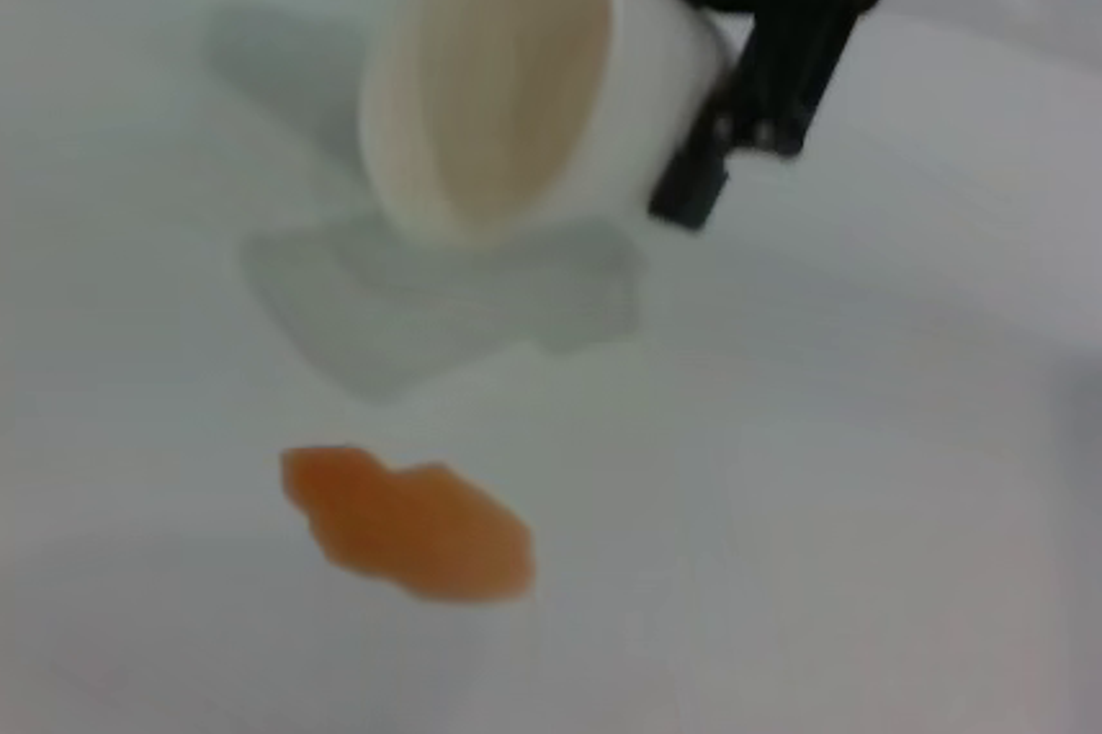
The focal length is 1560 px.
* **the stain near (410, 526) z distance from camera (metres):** 0.35
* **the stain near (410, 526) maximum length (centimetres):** 6
